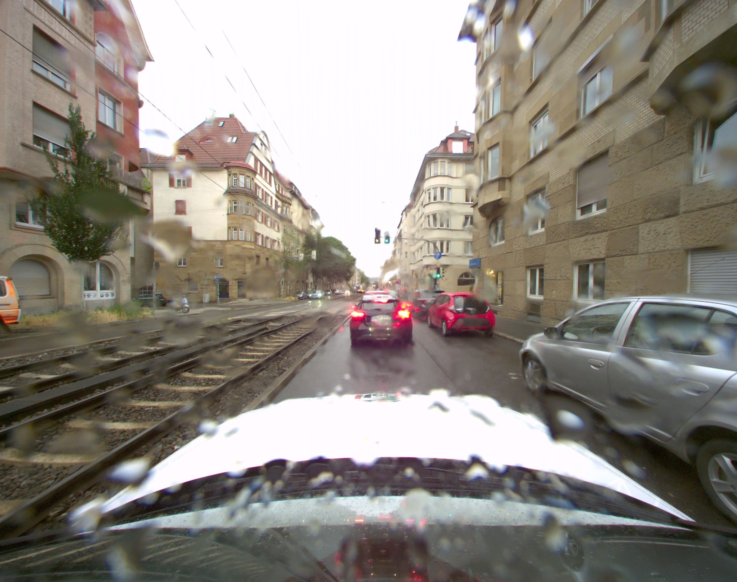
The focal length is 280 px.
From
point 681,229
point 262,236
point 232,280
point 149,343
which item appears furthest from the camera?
point 262,236

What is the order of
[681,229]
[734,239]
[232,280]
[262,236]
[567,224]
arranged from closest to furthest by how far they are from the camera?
[734,239], [681,229], [567,224], [232,280], [262,236]

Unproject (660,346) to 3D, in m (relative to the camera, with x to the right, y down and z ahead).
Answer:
(2.42, 0.48, 2.32)

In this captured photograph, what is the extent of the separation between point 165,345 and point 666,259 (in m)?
13.4

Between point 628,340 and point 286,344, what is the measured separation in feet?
25.6

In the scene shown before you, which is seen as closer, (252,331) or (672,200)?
(672,200)

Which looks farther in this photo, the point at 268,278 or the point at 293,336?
the point at 268,278

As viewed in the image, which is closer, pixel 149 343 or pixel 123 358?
pixel 123 358

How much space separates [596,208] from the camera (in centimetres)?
875

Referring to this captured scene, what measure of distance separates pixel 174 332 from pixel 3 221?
10023 mm

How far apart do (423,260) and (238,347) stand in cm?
3025

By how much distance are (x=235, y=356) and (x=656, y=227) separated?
10.8 m

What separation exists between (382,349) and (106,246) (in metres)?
14.1

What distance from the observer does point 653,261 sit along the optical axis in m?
6.70

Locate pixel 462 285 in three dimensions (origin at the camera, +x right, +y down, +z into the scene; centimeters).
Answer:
(1096, -44, 3416)

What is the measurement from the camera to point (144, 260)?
36660mm

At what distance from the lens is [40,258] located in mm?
13591

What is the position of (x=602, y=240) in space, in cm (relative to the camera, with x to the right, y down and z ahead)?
(682, -143, 824)

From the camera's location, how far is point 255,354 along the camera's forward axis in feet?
23.6

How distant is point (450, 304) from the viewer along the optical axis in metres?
9.04

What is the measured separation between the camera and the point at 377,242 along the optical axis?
71.7 feet

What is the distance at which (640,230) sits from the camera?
704 centimetres

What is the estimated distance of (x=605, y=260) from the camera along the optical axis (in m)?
8.17
